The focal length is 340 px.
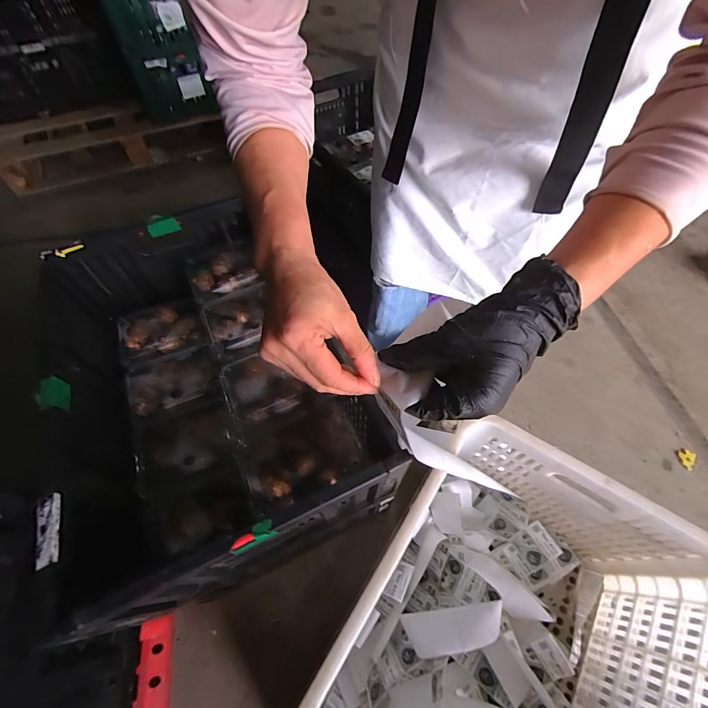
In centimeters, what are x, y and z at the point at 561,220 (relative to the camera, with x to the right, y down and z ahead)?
(24.7, -16.0, 41.2)

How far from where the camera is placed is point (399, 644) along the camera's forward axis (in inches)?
24.39

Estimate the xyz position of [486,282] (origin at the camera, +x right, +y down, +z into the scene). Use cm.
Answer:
(19.6, -10.5, 50.9)

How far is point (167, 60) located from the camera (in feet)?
3.821

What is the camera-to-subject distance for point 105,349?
0.592 m

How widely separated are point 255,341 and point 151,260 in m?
0.275

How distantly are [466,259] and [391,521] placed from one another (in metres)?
0.565

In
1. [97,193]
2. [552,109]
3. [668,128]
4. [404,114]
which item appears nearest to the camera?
[668,128]

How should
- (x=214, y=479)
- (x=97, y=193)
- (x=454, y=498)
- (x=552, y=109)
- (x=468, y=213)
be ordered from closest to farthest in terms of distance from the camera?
(x=552, y=109) → (x=468, y=213) → (x=214, y=479) → (x=454, y=498) → (x=97, y=193)

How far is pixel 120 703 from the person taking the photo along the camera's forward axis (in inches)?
18.47

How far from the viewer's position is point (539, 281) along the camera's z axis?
218 millimetres

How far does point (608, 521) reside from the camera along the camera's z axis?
54.5 cm

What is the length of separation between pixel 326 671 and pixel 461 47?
692 mm

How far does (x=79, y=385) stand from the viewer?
1.616ft

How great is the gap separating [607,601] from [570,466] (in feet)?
1.201

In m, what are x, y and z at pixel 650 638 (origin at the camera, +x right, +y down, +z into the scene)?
(0.454, 0.437, 0.526)

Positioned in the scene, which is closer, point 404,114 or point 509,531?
point 404,114

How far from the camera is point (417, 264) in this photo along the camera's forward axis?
1.742ft

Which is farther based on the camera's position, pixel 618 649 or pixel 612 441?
pixel 612 441

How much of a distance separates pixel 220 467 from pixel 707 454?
44.07 inches

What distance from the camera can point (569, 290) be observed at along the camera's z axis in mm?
209

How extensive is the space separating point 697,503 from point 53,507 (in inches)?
46.79

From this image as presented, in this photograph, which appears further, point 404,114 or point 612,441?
point 612,441
